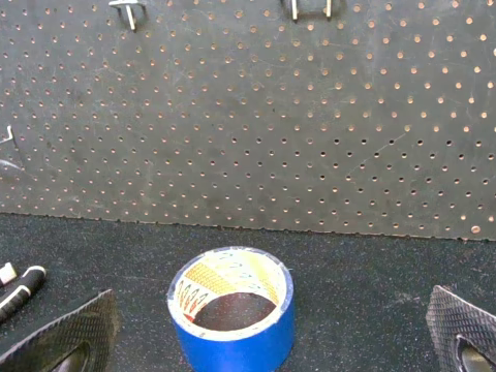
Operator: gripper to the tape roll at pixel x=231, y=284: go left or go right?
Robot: left
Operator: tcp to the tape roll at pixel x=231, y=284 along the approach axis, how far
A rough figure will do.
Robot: 0.15 m
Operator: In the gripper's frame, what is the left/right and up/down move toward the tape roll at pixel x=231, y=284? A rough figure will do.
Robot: left: 0.04 m, then down: 0.14 m
